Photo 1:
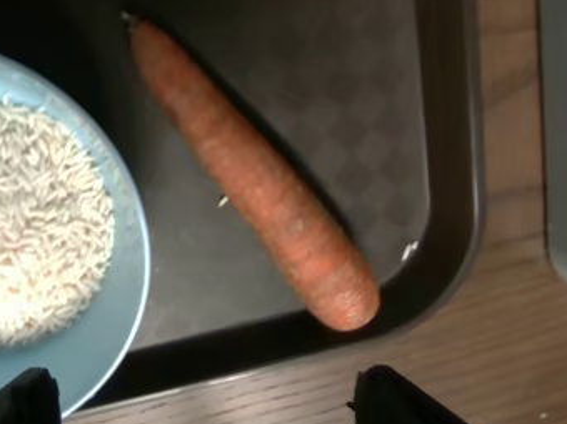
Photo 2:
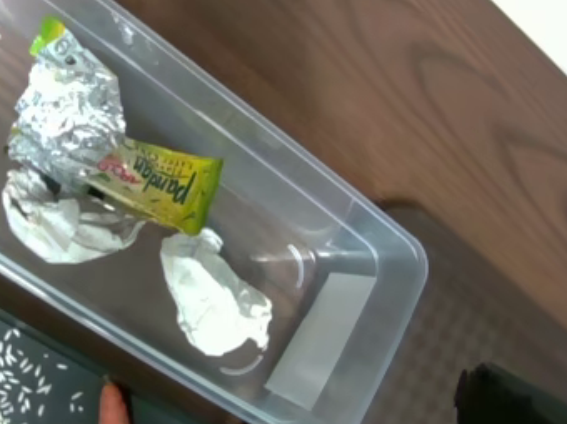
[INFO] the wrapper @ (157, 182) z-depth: 0.31 m
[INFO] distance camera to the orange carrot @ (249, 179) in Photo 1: 0.17 m
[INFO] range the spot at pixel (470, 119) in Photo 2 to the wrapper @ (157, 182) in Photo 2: 0.30 m
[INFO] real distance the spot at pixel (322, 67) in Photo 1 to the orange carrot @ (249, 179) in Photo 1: 0.05 m
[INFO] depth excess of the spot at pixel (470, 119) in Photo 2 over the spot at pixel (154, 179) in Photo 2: 0.17 m
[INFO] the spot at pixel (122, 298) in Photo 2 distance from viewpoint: 0.33 m
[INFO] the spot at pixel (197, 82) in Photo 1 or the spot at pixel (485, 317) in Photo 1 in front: the spot at pixel (197, 82) in Photo 1
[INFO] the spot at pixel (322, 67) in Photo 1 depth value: 0.20 m
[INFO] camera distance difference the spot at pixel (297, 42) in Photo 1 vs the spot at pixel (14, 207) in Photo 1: 0.03 m
